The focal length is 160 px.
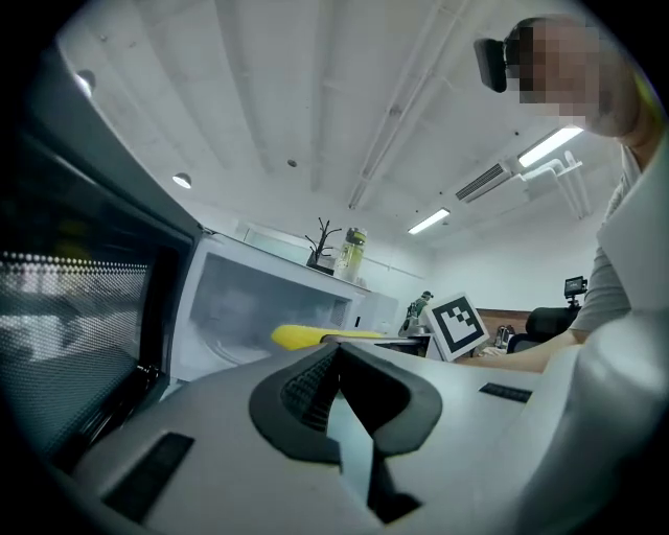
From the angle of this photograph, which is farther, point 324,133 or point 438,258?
point 438,258

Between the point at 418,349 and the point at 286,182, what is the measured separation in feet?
15.816

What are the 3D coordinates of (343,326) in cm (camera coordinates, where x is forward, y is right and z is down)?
(32.4, 1.6, 12.8)

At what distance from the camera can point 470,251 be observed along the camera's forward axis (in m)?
3.074

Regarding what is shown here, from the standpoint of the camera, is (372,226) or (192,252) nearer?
(192,252)

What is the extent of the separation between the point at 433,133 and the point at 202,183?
584.3cm

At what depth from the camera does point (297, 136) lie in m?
2.472

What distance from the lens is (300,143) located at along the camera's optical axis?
2.636 m

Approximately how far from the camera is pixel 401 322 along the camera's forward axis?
4.077 meters

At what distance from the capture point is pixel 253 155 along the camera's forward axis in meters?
3.110

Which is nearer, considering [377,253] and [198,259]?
[198,259]

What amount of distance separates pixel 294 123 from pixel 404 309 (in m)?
4.982

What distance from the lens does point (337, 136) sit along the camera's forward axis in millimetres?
2315

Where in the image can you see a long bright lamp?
(549, 145)

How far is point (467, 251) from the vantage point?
3162mm

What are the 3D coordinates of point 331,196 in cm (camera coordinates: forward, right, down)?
(415.6, -11.5, -193.9)

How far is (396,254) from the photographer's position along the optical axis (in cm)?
424.3

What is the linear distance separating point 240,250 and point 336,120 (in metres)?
2.958
